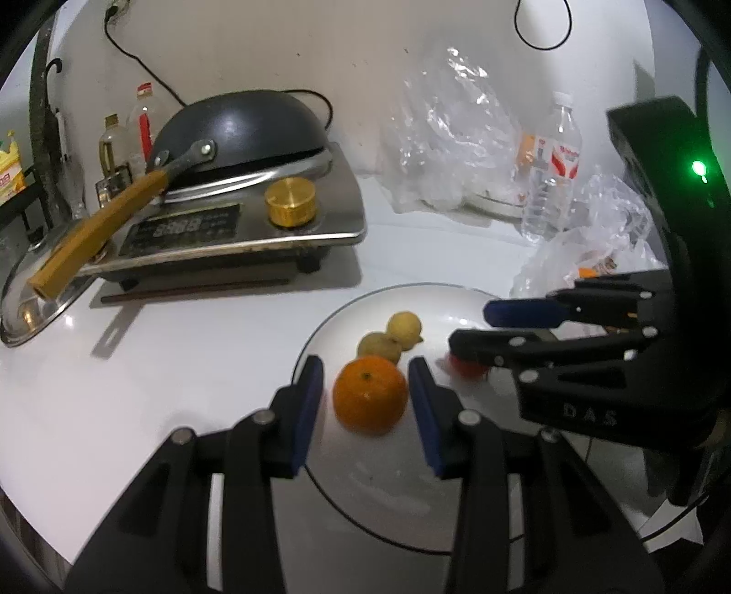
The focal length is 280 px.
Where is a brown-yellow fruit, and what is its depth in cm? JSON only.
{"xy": [377, 343], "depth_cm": 16.2}
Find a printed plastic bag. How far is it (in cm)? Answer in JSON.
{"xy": [452, 141], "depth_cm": 30.4}
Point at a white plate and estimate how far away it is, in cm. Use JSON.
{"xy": [382, 481], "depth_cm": 11.8}
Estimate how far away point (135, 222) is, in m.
0.209
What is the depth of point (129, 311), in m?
0.218
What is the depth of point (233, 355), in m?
0.189
